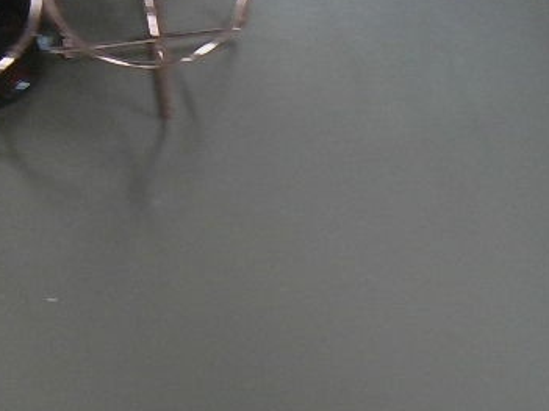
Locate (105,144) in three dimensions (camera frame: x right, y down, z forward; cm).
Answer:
(-8.1, -2.9, 36.6)

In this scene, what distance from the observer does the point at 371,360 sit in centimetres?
33.6

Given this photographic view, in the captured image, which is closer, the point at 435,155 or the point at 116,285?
the point at 116,285

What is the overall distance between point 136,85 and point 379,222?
0.139 m

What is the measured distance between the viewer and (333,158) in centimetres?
36.8

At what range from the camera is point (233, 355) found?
33.6cm

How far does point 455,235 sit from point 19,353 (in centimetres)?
21.1

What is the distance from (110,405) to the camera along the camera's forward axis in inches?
12.91

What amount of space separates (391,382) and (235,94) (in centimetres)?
16.3

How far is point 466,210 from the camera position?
1.183ft

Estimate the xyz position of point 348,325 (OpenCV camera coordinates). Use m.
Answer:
(0.035, 0.057, 0.341)

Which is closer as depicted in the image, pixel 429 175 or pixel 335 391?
pixel 335 391

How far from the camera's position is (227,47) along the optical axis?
1.265 ft

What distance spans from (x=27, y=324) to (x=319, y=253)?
5.36 inches

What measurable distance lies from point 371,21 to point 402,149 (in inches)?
2.96

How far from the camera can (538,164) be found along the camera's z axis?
1.223 feet

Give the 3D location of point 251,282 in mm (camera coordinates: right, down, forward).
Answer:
(-11, 36, 347)

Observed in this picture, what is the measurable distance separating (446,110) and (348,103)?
0.053 meters

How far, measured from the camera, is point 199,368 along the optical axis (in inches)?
13.14

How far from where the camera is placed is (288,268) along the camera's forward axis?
349mm

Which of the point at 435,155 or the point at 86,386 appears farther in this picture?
the point at 435,155
